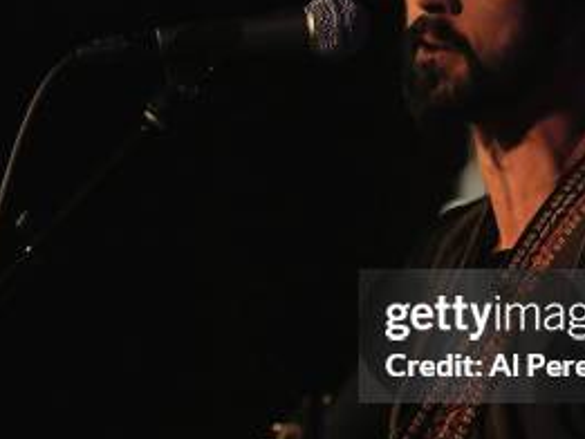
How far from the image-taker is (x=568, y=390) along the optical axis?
16.3 ft

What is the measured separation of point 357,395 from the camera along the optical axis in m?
6.06

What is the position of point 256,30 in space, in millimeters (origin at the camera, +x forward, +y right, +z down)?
(4810, -53, -279)

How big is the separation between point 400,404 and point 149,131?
3.98 feet

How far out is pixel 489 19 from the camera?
549 cm

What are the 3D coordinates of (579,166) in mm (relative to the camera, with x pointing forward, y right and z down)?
(5446, 478, -88)

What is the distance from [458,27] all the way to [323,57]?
0.77 m

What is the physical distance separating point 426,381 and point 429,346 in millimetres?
159

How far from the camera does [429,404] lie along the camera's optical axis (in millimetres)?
5516

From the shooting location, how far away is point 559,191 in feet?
17.9

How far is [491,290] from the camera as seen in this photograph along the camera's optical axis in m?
5.64

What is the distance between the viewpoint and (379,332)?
20.1 feet

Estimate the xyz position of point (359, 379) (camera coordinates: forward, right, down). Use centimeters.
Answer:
(612, 13, 30)

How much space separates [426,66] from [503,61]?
0.16 m

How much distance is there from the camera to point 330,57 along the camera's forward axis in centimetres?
478

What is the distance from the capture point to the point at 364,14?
4.87m
